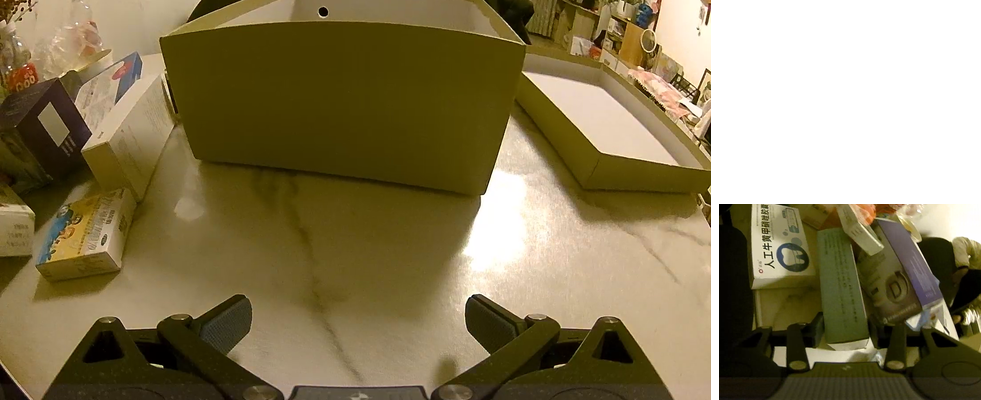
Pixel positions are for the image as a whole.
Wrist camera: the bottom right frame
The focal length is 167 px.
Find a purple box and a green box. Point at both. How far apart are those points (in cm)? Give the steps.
Purple box: pixel (901, 274), depth ≈ 20.6 cm
Green box: pixel (839, 283), depth ≈ 15.8 cm
Gap across the image ≈ 7.7 cm
Depth gap = 20.6 − 15.8 = 4.8 cm
Distance = √(gap across the image² + depth gap²) = √(7.7² + 4.8²) = 9.1 cm
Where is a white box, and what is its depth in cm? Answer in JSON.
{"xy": [778, 245], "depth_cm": 18.0}
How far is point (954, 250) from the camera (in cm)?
76.5
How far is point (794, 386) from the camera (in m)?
0.046
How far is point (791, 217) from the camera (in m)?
0.215
